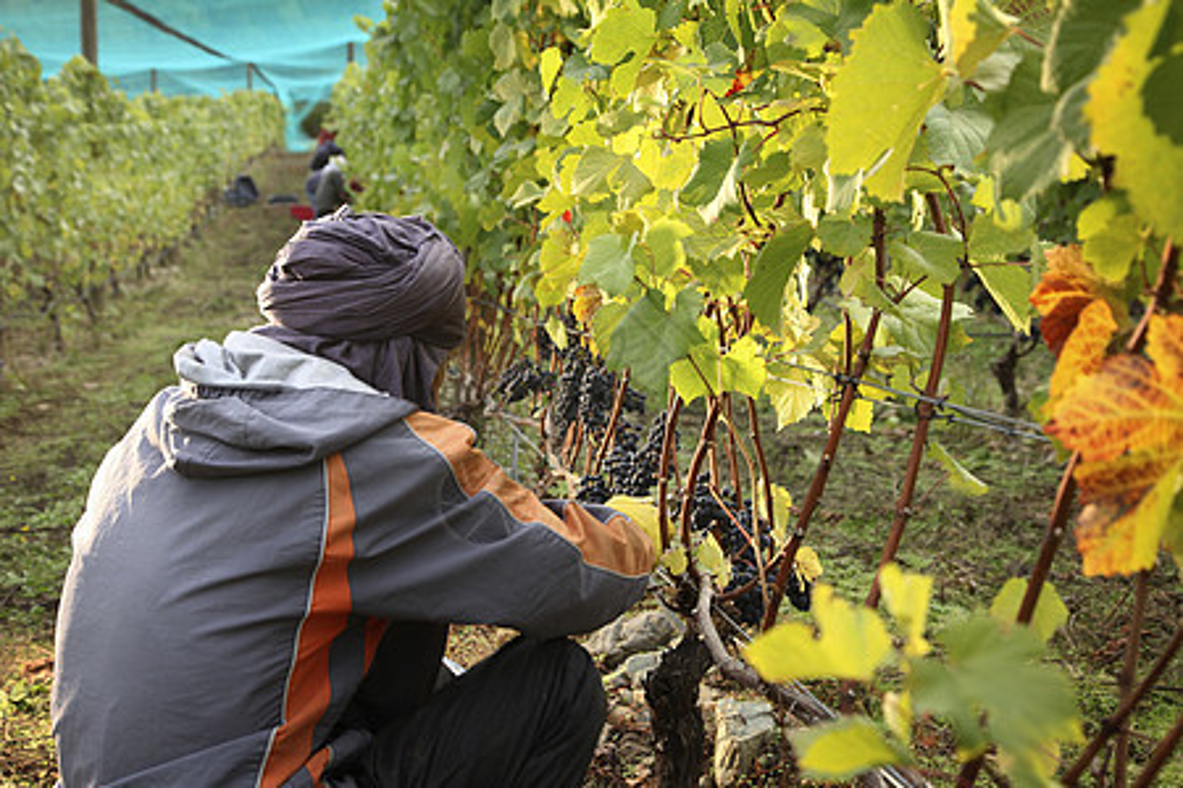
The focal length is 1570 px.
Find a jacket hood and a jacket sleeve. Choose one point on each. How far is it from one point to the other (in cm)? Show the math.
Jacket hood: pixel (261, 408), depth ≈ 180.0 cm
Jacket sleeve: pixel (492, 547), depth ≈ 182.0 cm
Gap in the image plane ≈ 30.9 cm
Depth gap = 182.0 − 180.0 = 2.0 cm
Total distance = √(gap in the image plane² + depth gap²) = √(30.9² + 2.0²) = 31.0 cm
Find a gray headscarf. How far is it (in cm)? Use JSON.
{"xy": [369, 298], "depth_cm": 192.1}
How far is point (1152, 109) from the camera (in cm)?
111.5
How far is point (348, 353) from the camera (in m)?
1.938
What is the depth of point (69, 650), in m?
1.833
